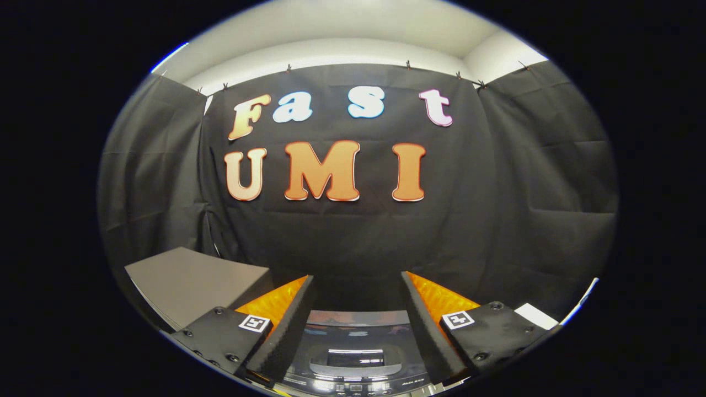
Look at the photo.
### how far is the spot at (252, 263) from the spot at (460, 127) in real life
164.9 cm

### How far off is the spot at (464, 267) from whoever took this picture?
87.5 cm

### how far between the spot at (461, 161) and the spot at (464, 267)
70.4 cm

